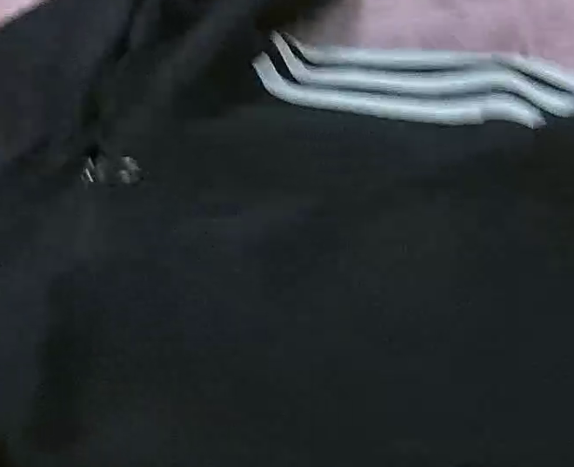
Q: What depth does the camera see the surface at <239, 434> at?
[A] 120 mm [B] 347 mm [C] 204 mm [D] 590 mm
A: C
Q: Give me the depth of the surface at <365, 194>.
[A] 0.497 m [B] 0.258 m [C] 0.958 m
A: B
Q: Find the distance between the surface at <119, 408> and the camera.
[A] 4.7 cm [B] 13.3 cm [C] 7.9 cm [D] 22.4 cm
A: D
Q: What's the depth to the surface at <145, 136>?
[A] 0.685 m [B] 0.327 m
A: B
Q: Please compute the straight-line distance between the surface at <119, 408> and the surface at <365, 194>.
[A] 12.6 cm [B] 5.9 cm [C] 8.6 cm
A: A
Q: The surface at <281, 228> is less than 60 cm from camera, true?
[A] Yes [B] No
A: A
